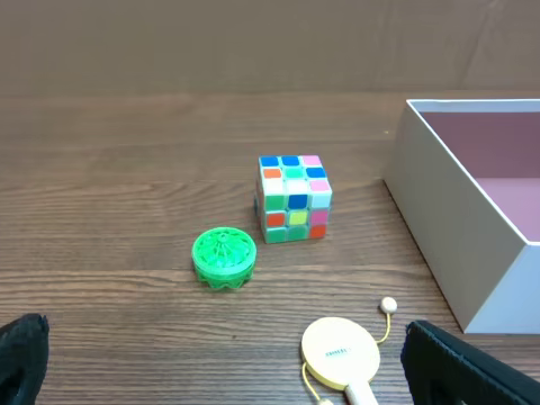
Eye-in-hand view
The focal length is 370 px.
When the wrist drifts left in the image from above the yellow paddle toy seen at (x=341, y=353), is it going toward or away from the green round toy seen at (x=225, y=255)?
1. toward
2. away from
1

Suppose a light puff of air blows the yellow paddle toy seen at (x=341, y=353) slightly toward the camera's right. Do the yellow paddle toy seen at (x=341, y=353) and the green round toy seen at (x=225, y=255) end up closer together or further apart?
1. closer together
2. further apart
2

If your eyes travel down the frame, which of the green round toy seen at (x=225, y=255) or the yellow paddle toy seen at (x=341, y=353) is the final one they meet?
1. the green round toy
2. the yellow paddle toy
2

